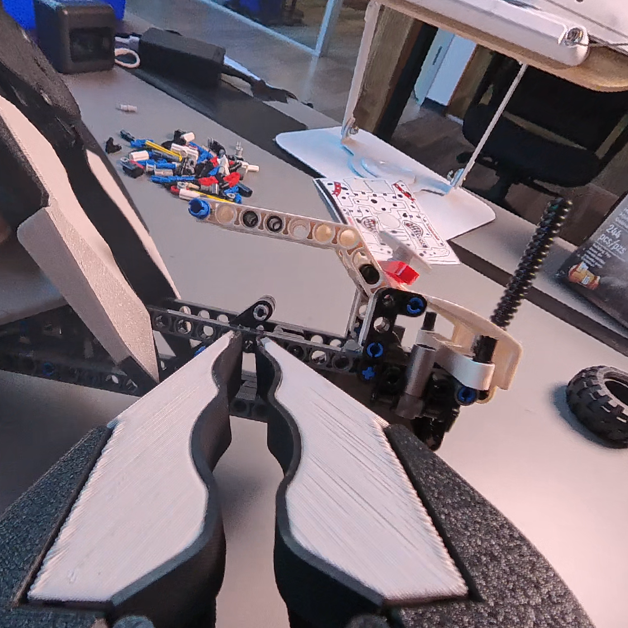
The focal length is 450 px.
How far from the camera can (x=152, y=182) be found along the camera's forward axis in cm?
38.7

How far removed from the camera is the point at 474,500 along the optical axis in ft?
0.259

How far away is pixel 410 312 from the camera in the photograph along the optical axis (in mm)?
149

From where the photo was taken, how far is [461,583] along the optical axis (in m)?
0.064

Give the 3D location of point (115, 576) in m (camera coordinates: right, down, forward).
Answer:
(-0.029, 0.039, 0.057)

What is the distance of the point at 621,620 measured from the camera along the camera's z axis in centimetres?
21.5

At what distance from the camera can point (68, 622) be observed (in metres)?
0.050

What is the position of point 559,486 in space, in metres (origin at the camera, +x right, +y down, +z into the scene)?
(0.140, 0.105, 0.270)

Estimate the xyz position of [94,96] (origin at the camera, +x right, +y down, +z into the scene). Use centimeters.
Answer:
(-23.3, -21.7, 48.2)

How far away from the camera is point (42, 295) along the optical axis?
0.140 meters

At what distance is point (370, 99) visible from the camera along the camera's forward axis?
2.644m

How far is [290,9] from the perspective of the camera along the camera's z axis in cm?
484.8
